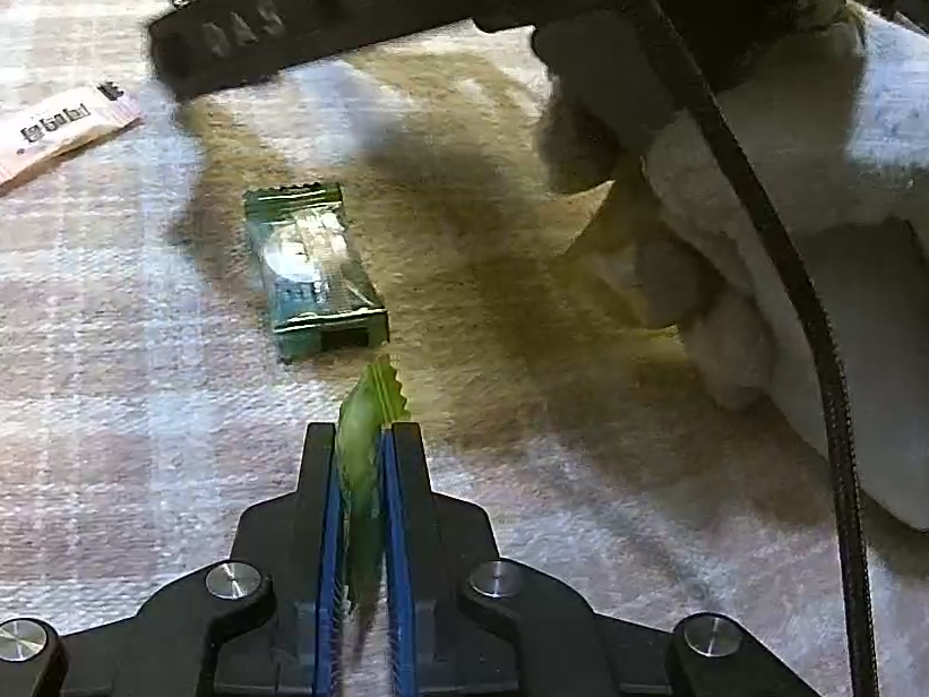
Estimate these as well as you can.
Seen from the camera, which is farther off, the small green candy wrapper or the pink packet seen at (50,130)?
The pink packet is more distant.
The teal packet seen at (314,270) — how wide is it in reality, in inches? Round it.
The teal packet seen at (314,270): about 1 inch.
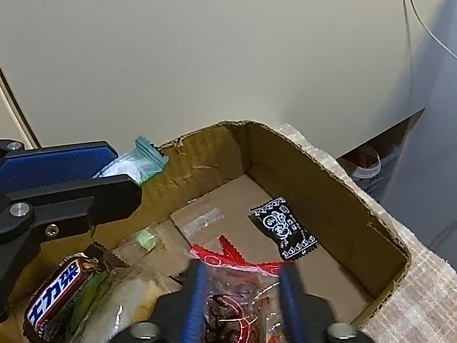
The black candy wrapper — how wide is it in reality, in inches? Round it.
The black candy wrapper: about 1 inch.
